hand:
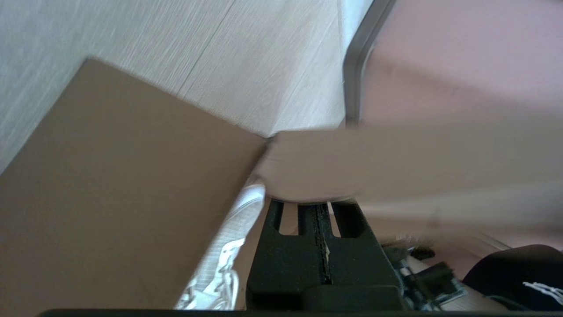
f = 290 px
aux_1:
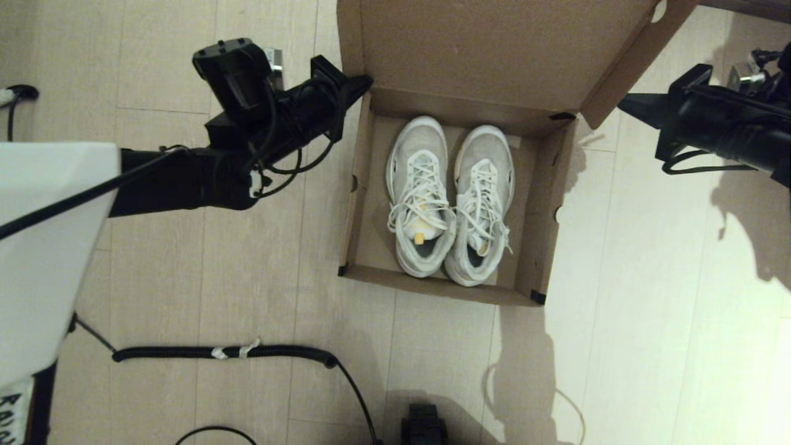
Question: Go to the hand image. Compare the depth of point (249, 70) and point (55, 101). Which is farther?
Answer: point (249, 70)

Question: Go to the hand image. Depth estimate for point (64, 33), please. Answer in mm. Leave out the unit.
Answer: 153

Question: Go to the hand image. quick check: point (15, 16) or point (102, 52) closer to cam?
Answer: point (15, 16)

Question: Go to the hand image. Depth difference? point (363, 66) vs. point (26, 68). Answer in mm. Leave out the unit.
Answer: 367

